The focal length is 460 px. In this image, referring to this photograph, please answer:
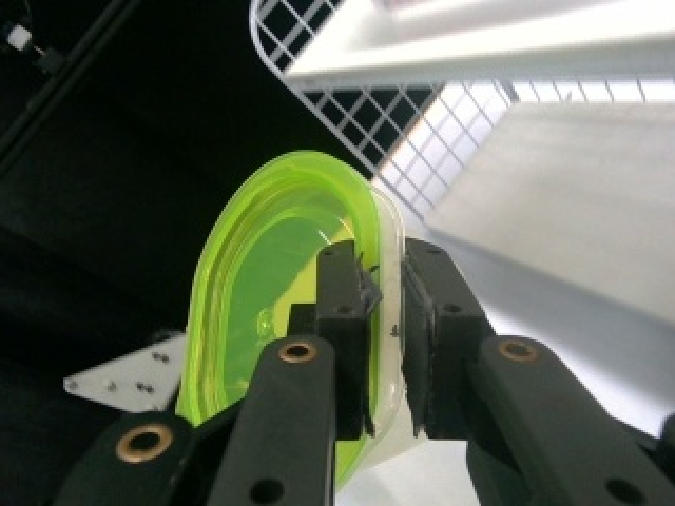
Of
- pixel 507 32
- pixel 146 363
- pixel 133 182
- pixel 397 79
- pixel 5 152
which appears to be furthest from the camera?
pixel 133 182

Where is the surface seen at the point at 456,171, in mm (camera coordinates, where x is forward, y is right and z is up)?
(460, 120, 82)

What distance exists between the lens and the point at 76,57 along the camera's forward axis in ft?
3.171

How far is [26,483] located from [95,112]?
1093 millimetres

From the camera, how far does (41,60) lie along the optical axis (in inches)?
37.24

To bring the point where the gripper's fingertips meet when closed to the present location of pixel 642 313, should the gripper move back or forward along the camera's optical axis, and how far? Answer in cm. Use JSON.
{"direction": "forward", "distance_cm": 14.7}

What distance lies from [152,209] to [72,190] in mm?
186

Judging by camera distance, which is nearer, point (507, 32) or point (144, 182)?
point (507, 32)

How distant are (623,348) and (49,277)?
1242 mm

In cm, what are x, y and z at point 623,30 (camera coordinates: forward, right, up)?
(11.7, 7.4, 5.7)

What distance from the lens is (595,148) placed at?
342 mm

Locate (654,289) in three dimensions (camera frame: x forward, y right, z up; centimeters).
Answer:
(25.9, 18.1, -2.1)

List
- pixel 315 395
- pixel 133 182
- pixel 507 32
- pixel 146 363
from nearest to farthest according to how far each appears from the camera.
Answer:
pixel 315 395 → pixel 507 32 → pixel 146 363 → pixel 133 182

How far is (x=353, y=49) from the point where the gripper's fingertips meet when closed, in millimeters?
194

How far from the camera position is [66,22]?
0.964 metres

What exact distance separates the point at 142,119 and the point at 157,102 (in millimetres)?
55

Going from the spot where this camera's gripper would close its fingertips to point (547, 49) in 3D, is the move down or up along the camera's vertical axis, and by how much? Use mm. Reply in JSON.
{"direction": "up", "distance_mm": 68}

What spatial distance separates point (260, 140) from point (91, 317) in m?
0.651

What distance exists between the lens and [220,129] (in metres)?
1.191

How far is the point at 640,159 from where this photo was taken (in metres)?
0.311

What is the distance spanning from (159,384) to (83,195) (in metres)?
0.980

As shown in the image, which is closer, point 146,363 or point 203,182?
point 146,363

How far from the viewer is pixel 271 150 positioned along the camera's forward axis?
1.252m

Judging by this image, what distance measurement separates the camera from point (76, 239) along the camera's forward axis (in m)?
1.137

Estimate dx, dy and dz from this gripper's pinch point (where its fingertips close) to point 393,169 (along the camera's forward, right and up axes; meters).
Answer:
(0.439, 0.058, 0.107)

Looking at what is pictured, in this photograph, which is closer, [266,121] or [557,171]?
[557,171]

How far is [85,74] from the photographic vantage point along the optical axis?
3.249 feet
